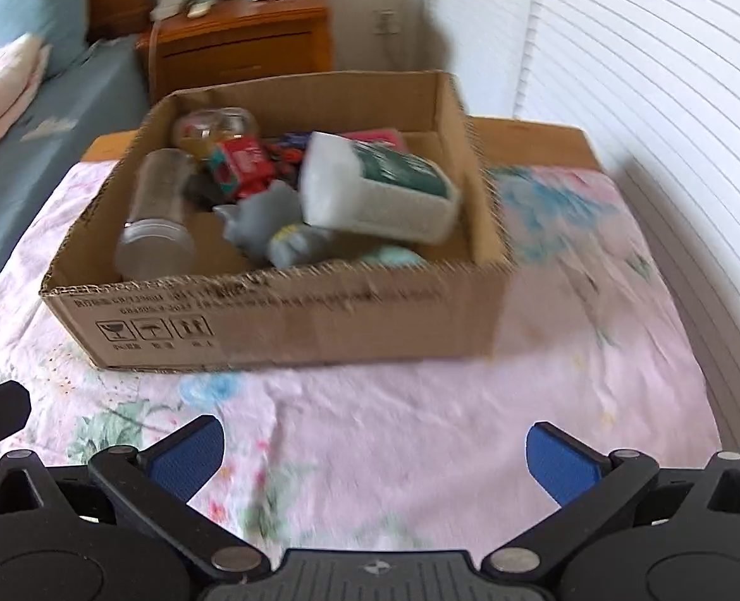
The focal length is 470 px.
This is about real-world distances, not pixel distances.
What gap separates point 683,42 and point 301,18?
0.875 meters

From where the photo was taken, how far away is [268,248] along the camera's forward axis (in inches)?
10.67

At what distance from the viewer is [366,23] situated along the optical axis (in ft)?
4.423

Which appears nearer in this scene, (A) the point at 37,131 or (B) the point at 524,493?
(B) the point at 524,493

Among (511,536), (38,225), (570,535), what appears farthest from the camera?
(38,225)

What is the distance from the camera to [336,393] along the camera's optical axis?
0.259 m

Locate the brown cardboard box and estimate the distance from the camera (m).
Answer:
[279, 317], 0.232 m

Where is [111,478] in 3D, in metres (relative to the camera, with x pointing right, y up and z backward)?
(-0.048, -0.033, -0.073)

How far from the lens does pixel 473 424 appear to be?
0.244 meters

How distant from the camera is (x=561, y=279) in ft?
1.008

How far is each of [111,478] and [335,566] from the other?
47 mm

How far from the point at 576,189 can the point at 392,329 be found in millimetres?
239

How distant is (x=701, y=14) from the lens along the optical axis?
0.995 ft

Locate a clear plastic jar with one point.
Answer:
(155, 222)

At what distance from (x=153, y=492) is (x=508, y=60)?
3.136ft

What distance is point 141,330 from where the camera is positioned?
0.777 ft

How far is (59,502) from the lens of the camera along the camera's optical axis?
0.203 ft

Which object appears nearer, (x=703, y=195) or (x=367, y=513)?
(x=367, y=513)

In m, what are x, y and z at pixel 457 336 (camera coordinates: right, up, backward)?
(0.047, -0.019, -0.248)
